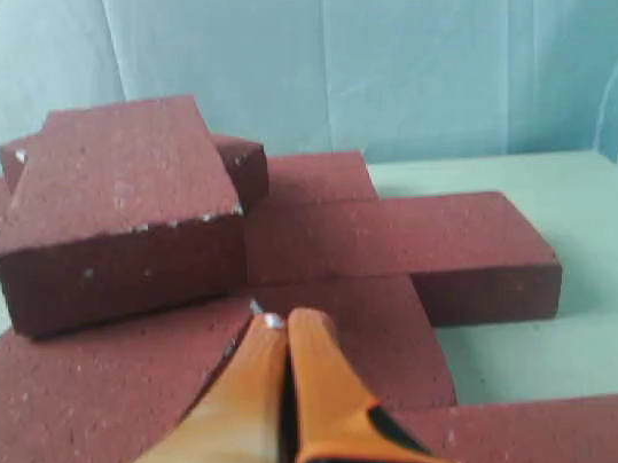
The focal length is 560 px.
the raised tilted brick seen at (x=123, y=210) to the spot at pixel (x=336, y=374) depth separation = 203 mm
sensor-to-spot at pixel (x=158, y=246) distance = 286 mm
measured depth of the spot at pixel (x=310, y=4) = 630 mm
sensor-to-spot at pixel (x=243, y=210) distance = 507 mm
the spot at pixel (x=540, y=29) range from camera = 649 mm
